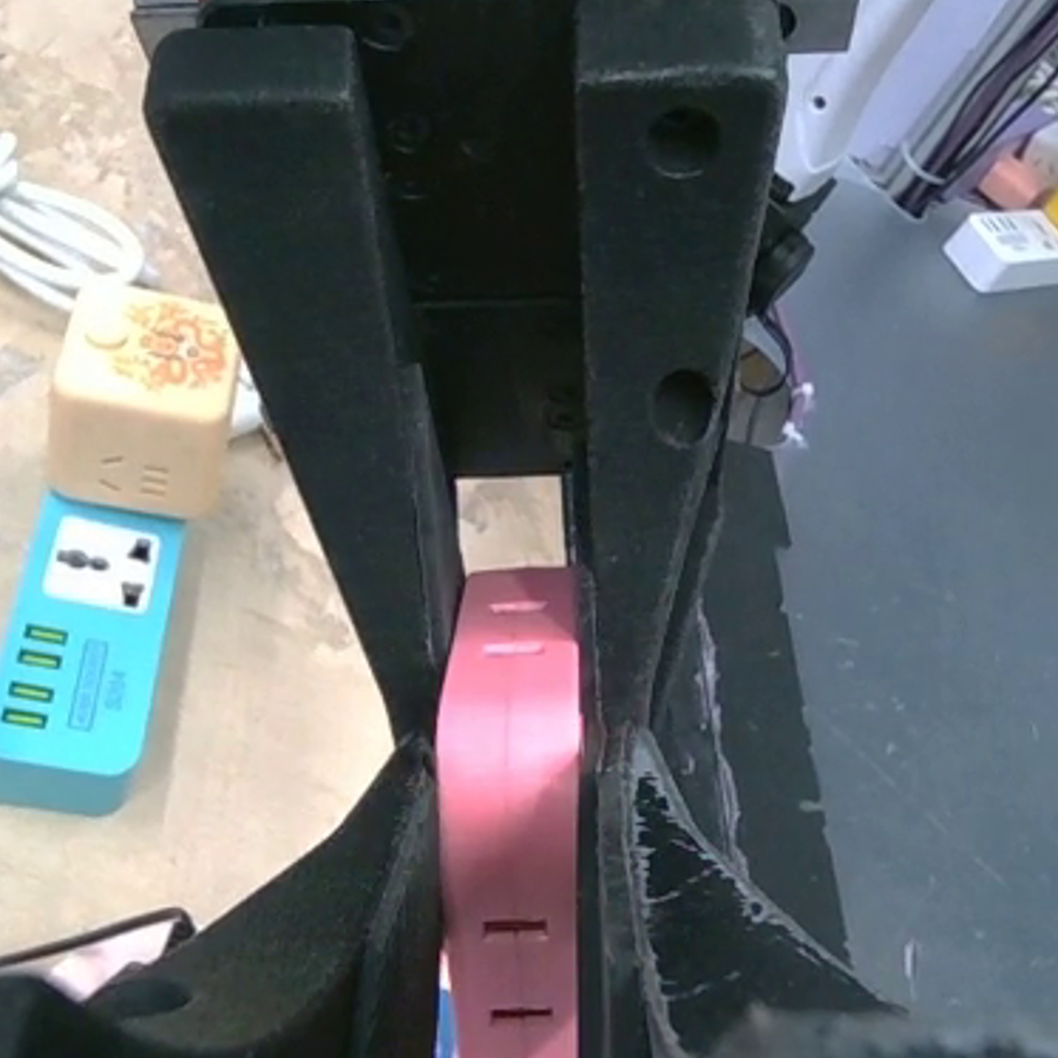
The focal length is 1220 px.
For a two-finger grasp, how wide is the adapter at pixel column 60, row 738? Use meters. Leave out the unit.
0.048
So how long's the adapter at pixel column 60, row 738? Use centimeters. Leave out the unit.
10.5
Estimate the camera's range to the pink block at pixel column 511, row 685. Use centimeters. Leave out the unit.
14.1
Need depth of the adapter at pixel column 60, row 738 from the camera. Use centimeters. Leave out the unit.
37.9
